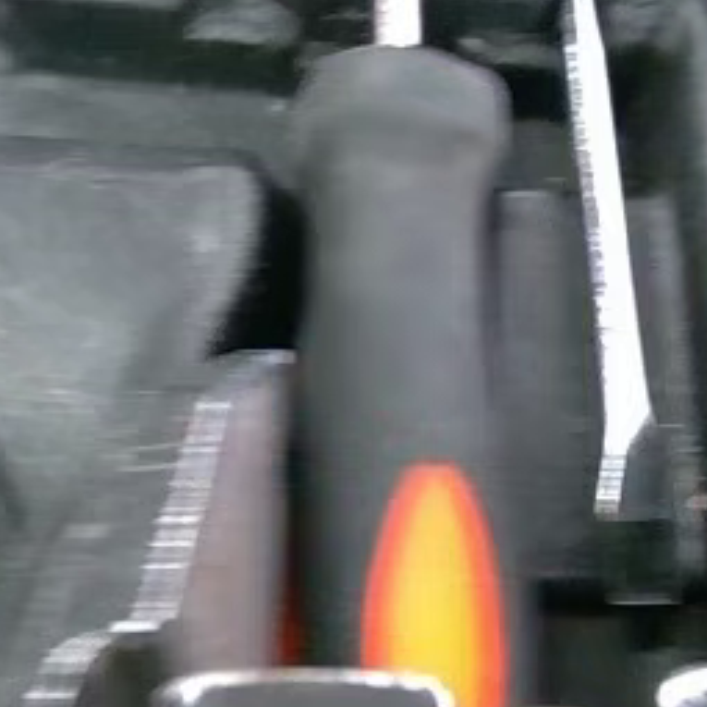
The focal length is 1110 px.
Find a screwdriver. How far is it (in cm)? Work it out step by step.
Location: (403, 128)
Edges: (308, 237), (488, 230)
Size in the image = sqrt((488 - 308)^2 + (237 - 230)^2) = 180 px
Physical size ≈ 1.9 cm
Distance = focal length * physical size / size in the image = 1110 * 1.9 / 180 = 11.7 cm
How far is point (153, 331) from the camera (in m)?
0.102
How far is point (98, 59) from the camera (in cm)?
12.5
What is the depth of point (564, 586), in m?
0.106
